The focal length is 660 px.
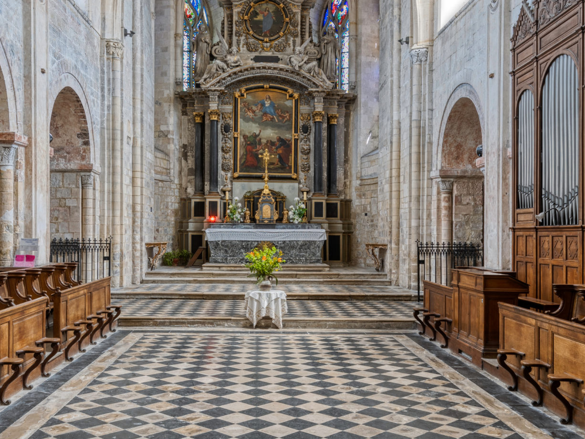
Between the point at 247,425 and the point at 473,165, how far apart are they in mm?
10817

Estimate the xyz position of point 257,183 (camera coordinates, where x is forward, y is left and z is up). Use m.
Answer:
(23.87, 1.28, 1.33)

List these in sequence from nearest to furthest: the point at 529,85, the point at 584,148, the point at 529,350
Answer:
the point at 529,350
the point at 584,148
the point at 529,85

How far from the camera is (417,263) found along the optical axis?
1592 centimetres

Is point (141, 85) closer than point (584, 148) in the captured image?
No

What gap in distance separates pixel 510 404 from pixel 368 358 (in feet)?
8.90

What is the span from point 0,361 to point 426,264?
1193 centimetres

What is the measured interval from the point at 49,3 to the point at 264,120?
40.3 feet

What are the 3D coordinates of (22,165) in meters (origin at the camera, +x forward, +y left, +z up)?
(11.04, 4.57, 0.91)

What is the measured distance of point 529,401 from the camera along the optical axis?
7088mm

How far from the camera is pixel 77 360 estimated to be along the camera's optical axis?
9194 mm

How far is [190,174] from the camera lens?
2439 cm

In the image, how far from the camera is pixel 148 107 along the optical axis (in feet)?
68.4

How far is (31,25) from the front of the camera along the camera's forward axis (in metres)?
11.1

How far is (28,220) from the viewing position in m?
11.2

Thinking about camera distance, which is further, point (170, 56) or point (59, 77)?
point (170, 56)

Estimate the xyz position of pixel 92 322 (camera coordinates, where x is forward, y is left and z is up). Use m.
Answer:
(10.04, 3.03, -1.55)

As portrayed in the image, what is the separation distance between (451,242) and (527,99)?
5319mm

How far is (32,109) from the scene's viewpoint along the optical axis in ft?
36.8

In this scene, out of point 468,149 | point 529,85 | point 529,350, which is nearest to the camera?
point 529,350

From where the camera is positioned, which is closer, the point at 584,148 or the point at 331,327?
the point at 584,148

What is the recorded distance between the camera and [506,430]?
6148 millimetres

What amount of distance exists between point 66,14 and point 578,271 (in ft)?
35.3
